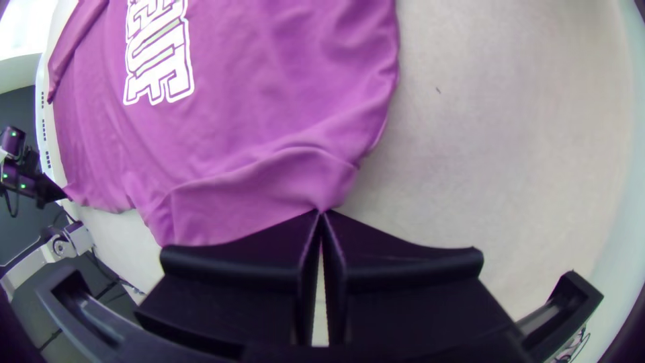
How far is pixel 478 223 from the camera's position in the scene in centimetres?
12.4

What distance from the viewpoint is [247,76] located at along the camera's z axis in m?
0.121

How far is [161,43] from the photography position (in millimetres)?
134

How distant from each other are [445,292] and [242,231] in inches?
5.25

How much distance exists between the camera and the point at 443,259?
0.038 metres

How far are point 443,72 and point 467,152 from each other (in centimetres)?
4.8

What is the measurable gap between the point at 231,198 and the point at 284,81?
78mm

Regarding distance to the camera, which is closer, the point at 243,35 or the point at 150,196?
the point at 243,35

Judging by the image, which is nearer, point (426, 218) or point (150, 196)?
point (426, 218)

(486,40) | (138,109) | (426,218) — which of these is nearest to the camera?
(486,40)

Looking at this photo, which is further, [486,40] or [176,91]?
[176,91]

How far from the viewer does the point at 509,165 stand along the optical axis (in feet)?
0.364

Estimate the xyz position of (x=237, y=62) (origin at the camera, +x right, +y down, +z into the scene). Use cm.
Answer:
(-5.0, -5.3, 12.1)

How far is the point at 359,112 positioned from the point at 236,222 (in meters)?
0.104

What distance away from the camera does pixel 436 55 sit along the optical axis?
0.349ft

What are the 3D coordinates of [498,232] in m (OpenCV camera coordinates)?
(0.125, 0.056, 0.122)

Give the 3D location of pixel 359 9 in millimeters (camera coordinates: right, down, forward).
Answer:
(19, -78, 105)

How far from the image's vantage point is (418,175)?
125 millimetres

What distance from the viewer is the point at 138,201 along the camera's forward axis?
0.528 feet

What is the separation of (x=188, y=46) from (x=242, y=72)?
59 mm

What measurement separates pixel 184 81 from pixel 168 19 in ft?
0.194

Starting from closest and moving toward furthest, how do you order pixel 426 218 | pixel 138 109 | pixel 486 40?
pixel 486 40
pixel 426 218
pixel 138 109

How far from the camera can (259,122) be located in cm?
12.6
